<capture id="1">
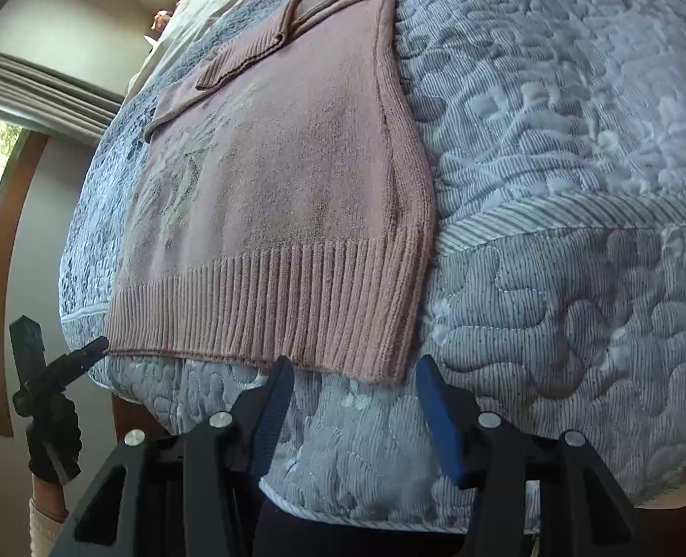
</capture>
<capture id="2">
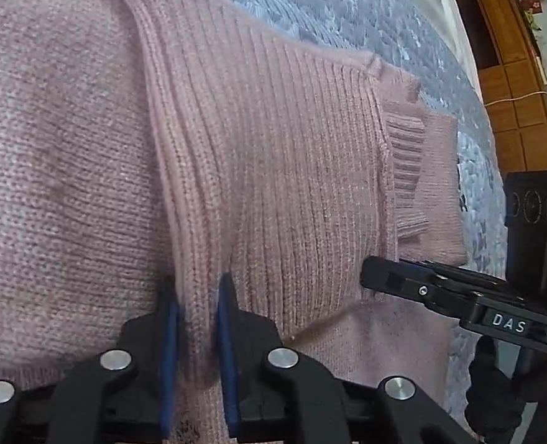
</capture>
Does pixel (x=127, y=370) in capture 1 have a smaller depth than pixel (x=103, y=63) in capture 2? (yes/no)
no

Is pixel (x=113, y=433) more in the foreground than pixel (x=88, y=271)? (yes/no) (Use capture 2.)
yes

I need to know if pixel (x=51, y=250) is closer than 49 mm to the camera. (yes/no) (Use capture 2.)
no

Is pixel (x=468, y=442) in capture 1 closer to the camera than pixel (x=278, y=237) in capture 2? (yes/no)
yes

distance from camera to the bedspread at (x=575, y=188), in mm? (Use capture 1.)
approximately 103 mm

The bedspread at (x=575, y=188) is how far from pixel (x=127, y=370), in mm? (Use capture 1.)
approximately 472 mm

